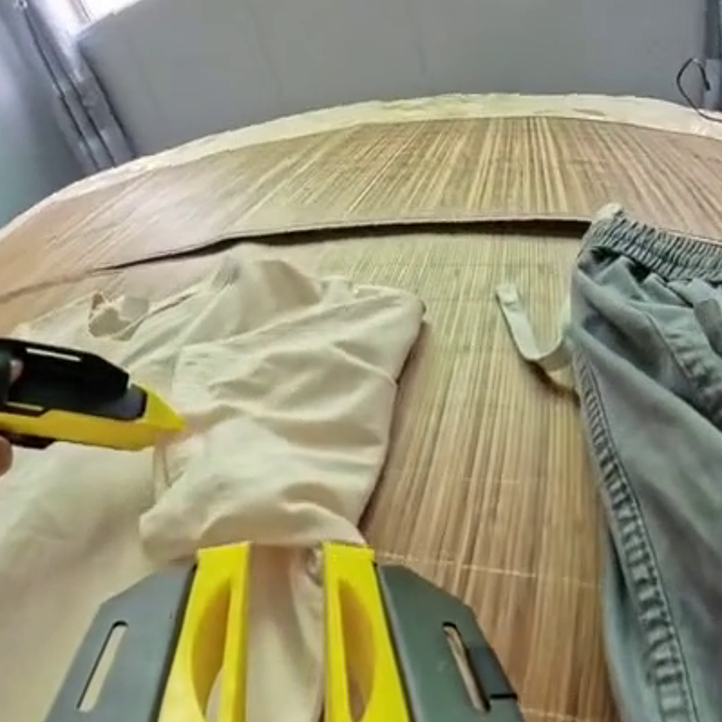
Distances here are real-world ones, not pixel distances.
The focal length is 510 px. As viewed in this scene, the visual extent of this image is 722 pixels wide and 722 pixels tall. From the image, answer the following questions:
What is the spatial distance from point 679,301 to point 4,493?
1.524 ft

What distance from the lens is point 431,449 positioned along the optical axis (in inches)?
10.74

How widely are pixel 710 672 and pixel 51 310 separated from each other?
0.701m

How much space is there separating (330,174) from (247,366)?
51.8 cm

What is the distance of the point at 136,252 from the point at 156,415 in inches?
19.54

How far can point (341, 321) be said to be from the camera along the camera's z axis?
1.206ft

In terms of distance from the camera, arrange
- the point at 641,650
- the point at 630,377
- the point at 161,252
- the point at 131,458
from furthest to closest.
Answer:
the point at 161,252 → the point at 131,458 → the point at 630,377 → the point at 641,650

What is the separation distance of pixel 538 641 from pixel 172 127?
98.28 inches

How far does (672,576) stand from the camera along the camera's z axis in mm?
155

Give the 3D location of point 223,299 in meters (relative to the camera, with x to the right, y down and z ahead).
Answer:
(-0.116, -0.057, 0.443)

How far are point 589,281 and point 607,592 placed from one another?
190 millimetres

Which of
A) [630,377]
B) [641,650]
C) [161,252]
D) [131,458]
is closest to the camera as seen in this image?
[641,650]

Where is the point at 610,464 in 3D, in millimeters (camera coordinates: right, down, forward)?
(113, 38, 214)

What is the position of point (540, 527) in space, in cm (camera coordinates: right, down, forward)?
(8.6, 7.1, 22.3)

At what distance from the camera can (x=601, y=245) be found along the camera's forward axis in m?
0.336

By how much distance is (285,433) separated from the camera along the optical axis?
0.881 feet

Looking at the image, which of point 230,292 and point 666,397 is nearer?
point 666,397

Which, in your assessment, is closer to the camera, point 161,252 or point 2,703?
point 2,703

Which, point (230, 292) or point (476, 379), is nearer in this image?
point (476, 379)

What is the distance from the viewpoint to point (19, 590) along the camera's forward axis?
0.767 ft

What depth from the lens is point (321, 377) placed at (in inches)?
12.17

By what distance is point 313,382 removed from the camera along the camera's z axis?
30.6 centimetres

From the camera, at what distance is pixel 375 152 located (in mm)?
834
